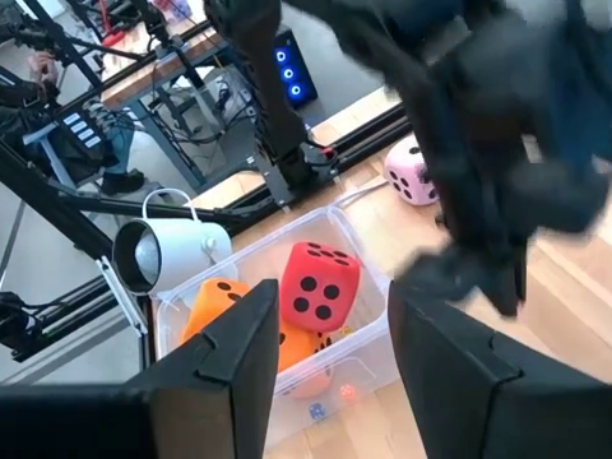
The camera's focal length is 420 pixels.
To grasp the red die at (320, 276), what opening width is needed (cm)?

8.0 centimeters

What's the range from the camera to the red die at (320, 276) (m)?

0.442 meters

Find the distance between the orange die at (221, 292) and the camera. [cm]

47.2 centimeters

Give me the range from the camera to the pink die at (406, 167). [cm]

60.5 centimeters

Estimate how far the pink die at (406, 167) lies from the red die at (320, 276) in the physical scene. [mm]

251 millimeters

